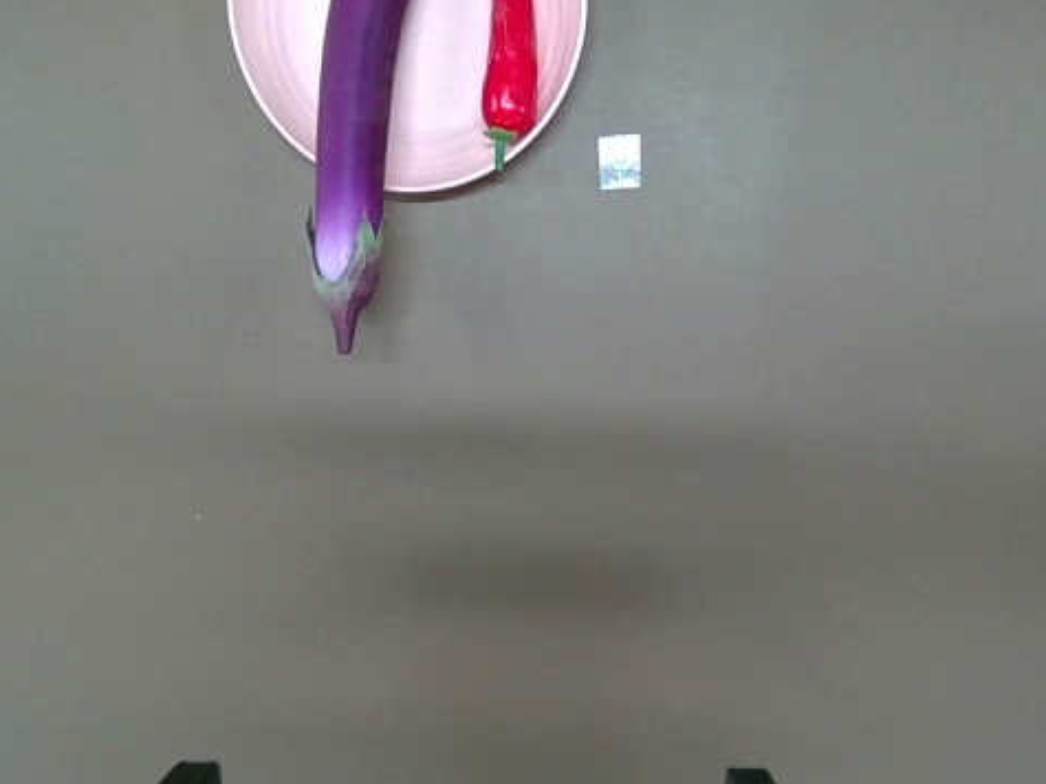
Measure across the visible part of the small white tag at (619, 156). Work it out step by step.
Actual span ≈ 3.1 cm
Edge pixels: (619, 135), (619, 190)
Apparent span = 190 - 135 = 55 px
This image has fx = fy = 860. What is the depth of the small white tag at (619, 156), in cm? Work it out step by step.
Distance from the camera = focal length · actual span / apparent span = 860 · 3.1 / 55 = 48.5 cm
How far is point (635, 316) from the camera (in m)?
0.52
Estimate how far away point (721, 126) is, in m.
0.49
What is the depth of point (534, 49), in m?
0.47
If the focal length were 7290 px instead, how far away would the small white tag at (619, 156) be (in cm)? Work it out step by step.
Distance from the camera = focal length · actual span / apparent span = 7290 · 3.1 / 55 = 410.9 cm
